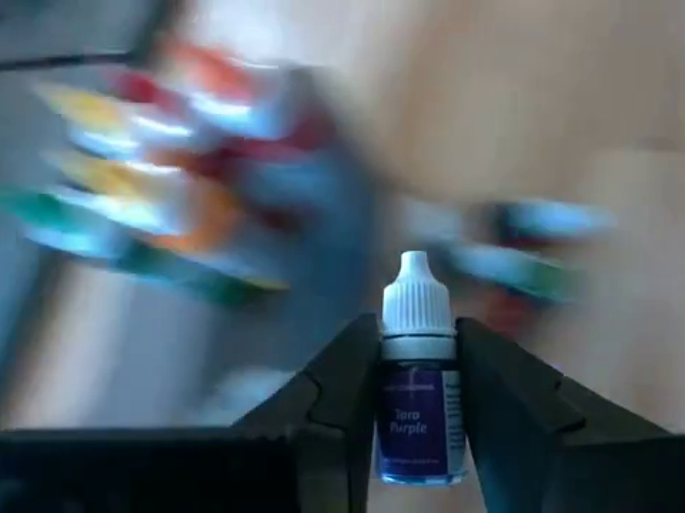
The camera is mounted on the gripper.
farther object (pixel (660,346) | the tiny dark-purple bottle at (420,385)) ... Pixel (660,346).
